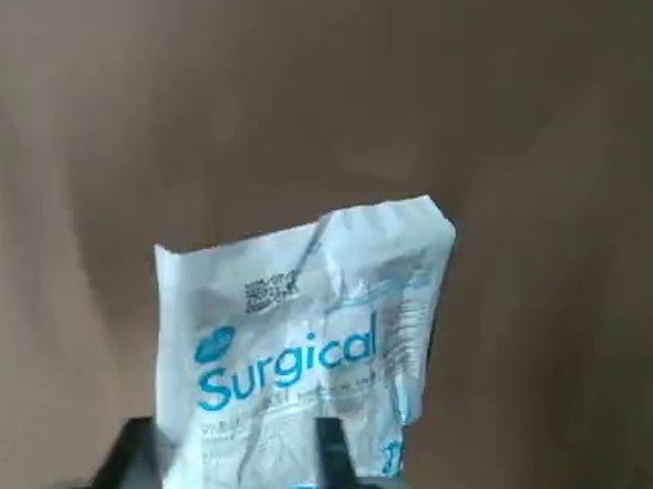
1. Which way, up or down in the wrist camera picture, should the jaws move so they point straight at the white packet?
Up.
2. Can you confirm the white packet lies to the right of the end effector?
Yes.
3. For alignment with the QR code, how much vertical motion in the tool frame does the gripper need (cm)? Roughly is fine.
Up by 4 cm.
4. Distance of the white packet from the lens (cm)? Roughly is fine.
Roughly 14 cm.
